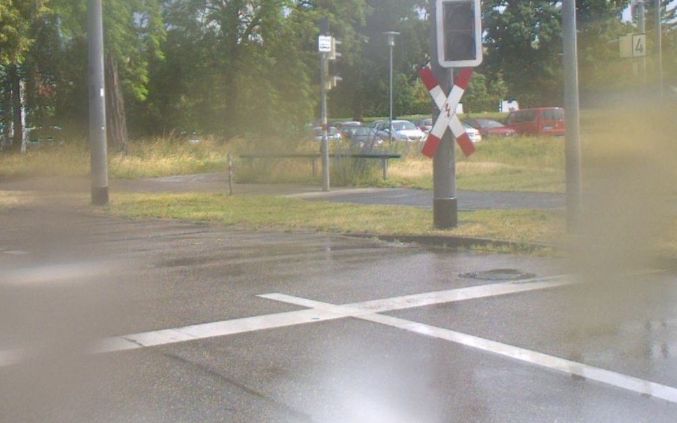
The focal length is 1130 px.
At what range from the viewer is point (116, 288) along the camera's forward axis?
36.5 feet

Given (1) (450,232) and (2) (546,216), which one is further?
(2) (546,216)

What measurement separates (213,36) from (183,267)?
3015 centimetres

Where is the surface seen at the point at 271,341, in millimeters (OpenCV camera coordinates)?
(-485, 896, 8283)

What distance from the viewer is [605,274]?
38.0 feet

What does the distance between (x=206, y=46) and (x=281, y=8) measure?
7.24 metres

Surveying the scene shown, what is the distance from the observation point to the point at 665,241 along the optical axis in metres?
13.1

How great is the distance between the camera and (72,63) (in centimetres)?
4501

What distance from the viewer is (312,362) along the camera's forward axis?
7.59 m

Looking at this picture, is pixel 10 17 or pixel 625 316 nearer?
pixel 625 316

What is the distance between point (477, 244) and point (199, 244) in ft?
12.5

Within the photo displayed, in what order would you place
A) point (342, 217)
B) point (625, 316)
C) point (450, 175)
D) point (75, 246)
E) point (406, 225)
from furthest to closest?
point (450, 175), point (342, 217), point (406, 225), point (75, 246), point (625, 316)

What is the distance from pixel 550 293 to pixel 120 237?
26.2 feet

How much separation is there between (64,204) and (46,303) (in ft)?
41.4

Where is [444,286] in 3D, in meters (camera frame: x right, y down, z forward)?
(0.98, 0.67, 10.76)

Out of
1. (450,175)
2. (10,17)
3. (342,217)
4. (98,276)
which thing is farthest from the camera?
(450,175)

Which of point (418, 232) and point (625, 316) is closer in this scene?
point (625, 316)

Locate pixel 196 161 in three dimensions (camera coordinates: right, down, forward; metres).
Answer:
(-4.38, -1.46, 34.64)

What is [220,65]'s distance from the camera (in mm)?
40832

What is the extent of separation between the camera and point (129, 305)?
9871mm

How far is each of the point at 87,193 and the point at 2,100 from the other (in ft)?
70.7

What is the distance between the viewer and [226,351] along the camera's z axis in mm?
7915

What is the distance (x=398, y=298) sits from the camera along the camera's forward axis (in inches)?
405
